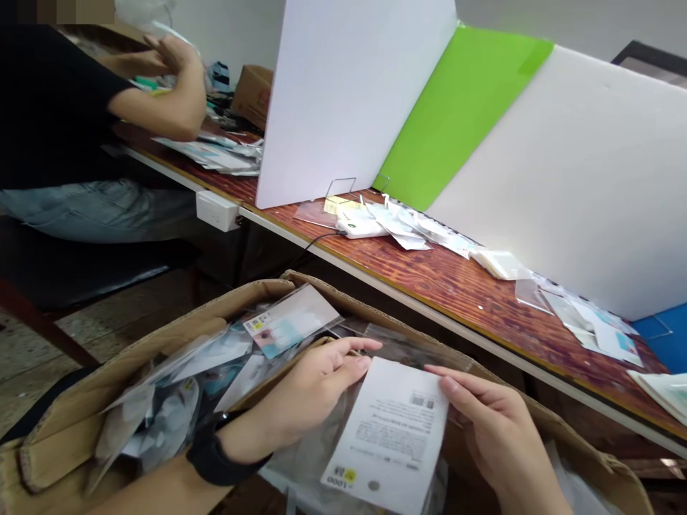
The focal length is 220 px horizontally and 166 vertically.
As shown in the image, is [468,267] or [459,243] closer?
[468,267]

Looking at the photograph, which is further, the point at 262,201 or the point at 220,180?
the point at 220,180

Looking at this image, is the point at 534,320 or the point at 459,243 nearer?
the point at 534,320

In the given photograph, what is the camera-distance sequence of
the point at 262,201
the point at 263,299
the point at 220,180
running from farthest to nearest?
the point at 220,180 → the point at 262,201 → the point at 263,299

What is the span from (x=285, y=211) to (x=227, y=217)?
0.12 meters

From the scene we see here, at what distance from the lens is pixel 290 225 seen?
0.49 metres

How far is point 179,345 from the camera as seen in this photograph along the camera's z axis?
370 mm

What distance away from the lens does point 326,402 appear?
0.589 ft

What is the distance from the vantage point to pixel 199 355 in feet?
1.17

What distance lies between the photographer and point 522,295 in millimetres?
566

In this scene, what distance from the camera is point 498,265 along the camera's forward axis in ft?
2.00

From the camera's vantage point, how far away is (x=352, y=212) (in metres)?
0.65

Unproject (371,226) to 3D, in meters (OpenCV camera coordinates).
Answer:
(0.073, -0.103, 0.554)

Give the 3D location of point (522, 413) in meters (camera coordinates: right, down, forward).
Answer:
(0.154, 0.178, 0.177)

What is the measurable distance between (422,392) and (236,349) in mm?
276

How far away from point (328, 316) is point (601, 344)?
67.6cm

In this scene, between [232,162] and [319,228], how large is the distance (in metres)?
0.35

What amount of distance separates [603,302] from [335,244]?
949 mm

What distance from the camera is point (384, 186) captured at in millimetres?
915

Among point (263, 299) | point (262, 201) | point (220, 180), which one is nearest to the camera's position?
point (263, 299)

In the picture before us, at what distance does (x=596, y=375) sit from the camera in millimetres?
384

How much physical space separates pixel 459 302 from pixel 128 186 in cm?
81.3

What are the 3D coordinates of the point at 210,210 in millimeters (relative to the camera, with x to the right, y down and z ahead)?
(-282, -133, 515)
